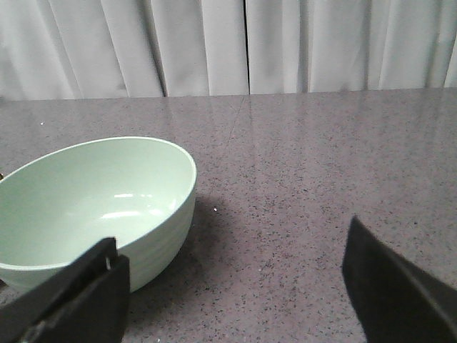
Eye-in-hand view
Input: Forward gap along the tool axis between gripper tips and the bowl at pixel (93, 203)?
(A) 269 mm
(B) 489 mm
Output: A
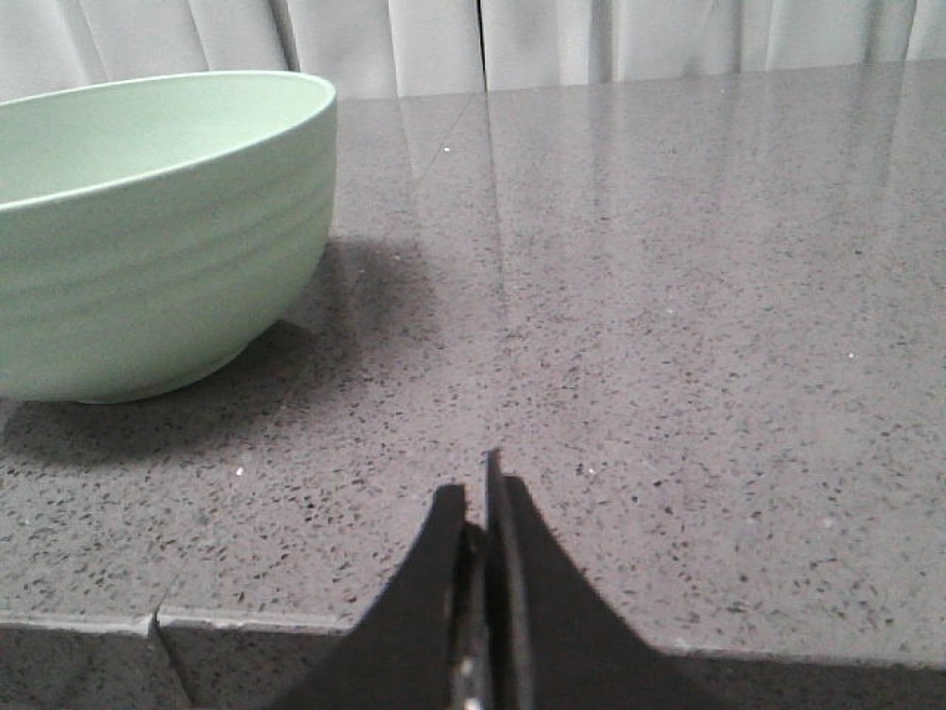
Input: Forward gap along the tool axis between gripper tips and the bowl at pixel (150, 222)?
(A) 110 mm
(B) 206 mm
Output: A
